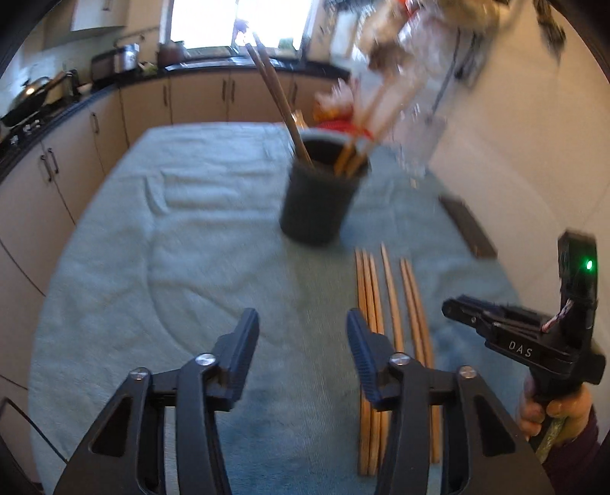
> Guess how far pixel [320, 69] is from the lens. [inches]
Around 45.9 inches.
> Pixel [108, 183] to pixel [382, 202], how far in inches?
~18.0 inches
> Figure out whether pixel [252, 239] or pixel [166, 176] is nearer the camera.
Going with pixel [252, 239].
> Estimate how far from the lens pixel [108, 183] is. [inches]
The depth is 10.6 inches.
